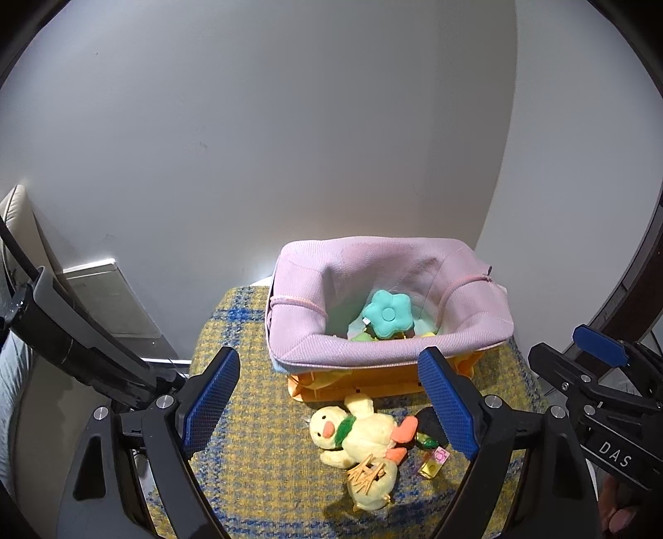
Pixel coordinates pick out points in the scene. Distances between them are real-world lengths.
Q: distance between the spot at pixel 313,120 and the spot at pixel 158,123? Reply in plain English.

I'd say 27.2 centimetres.

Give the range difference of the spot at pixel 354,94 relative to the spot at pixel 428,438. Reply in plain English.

It's 6.9 centimetres farther away.

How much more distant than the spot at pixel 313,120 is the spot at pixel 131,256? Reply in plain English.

Around 13.7 centimetres deeper.

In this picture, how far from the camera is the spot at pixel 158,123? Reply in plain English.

Close to 30.1 centimetres.

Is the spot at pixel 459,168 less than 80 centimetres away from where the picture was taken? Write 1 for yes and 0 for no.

1

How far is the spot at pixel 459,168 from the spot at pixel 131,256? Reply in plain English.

Approximately 73.9 centimetres.

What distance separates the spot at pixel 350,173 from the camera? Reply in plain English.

Depth: 41.1 centimetres.

